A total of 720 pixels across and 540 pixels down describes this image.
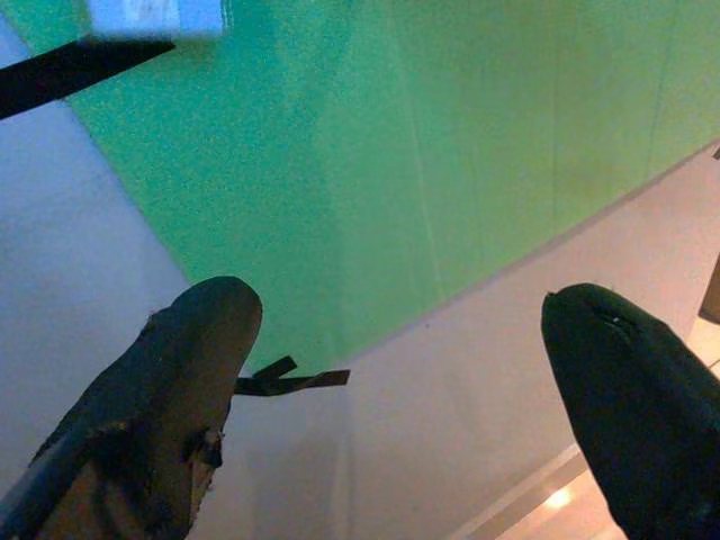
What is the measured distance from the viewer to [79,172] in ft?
0.695

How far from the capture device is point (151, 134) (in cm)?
21.6

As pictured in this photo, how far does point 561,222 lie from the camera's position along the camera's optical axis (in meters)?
0.412

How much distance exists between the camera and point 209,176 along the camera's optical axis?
23.9 centimetres

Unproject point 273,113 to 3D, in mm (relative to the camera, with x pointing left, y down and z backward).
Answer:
(47, -81, -237)

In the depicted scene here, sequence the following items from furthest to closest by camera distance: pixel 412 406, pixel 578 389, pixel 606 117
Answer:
pixel 412 406
pixel 606 117
pixel 578 389

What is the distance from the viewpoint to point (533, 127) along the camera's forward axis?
12.96 inches

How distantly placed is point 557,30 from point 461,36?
0.077 metres

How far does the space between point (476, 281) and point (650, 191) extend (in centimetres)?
22.1

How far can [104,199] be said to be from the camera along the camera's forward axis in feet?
0.732

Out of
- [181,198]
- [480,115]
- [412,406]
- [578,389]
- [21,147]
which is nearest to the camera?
[578,389]

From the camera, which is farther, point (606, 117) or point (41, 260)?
point (606, 117)

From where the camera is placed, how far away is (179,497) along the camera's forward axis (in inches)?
2.60

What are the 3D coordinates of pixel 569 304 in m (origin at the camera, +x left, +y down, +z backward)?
(-0.041, 0.007, -0.091)

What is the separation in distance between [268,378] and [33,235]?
0.592 ft

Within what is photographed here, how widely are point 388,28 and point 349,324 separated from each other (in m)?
0.203

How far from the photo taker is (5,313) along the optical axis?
229 millimetres

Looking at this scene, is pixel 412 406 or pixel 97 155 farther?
pixel 412 406

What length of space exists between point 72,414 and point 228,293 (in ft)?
0.116

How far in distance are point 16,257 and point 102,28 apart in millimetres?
115

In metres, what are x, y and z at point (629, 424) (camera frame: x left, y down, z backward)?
(-0.041, 0.024, -0.071)

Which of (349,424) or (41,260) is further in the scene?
(349,424)

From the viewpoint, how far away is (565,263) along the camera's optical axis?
454 mm
